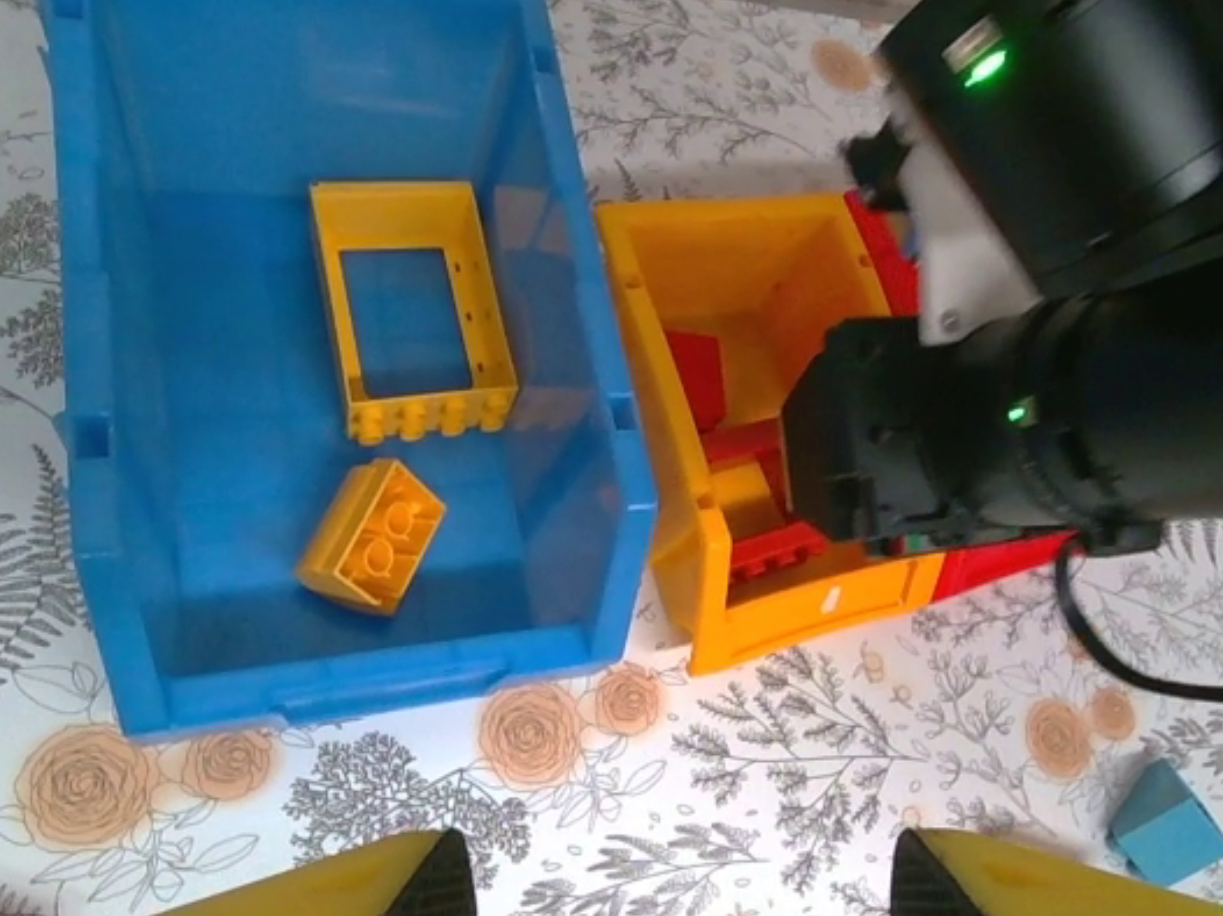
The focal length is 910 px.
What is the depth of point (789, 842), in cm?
37.3
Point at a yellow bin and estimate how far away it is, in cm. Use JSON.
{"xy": [759, 273], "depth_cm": 41.3}
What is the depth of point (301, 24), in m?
0.303
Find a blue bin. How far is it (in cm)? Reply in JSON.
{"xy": [205, 98], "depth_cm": 32.2}
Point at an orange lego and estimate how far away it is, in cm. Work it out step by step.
Pixel: (370, 540)
Opposite edges: (340, 601), (406, 468)
Apparent span = sqrt((406 - 340)^2 + (601 - 468)^2) = 148 px
Physical span ≈ 5.3 cm
Distance from the camera = focal length * physical span / apparent span = 910 * 5.3 / 148 = 32.6 cm
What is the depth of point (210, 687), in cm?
26.4
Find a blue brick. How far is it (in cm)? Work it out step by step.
Pixel: (1166, 835)
Opposite edges: (1127, 857), (1199, 802)
Apparent span = sqrt((1199 - 1127)^2 + (857 - 802)^2) = 91 px
Physical span ≈ 4.1 cm
Distance from the camera = focal length * physical span / apparent span = 910 * 4.1 / 91 = 41.0 cm
